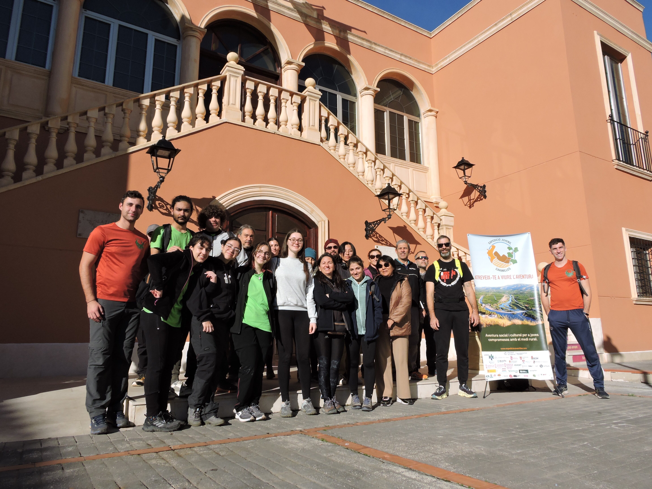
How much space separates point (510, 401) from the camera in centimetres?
510

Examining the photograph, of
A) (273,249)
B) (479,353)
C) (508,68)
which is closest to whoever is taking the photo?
(273,249)

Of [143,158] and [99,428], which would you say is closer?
[99,428]

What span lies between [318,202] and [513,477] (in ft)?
20.6

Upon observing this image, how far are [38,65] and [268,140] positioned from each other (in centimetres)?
475

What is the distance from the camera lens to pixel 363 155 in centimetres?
919

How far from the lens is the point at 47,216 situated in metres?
6.21

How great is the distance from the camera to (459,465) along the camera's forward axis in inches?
107

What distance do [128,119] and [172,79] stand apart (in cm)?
356

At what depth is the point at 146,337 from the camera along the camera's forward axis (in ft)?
12.0

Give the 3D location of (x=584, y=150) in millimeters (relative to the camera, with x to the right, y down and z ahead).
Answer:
(5705, -2069, 10188)

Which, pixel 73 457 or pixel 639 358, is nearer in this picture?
pixel 73 457

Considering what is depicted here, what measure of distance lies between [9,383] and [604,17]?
14514 millimetres

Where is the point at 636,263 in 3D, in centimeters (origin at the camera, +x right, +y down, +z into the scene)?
(729, 45, 1084)

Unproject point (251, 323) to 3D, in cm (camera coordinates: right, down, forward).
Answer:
(-66, 70, 413)

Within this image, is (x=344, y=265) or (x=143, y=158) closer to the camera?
(x=344, y=265)

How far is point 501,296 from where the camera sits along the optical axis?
5730 mm

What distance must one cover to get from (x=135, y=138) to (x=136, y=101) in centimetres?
130

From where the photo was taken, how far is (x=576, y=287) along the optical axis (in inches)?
224

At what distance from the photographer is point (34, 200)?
6.14 m

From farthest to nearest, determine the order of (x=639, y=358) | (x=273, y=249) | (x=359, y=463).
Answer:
1. (x=639, y=358)
2. (x=273, y=249)
3. (x=359, y=463)

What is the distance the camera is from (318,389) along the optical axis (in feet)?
15.8

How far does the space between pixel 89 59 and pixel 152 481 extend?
9215 millimetres
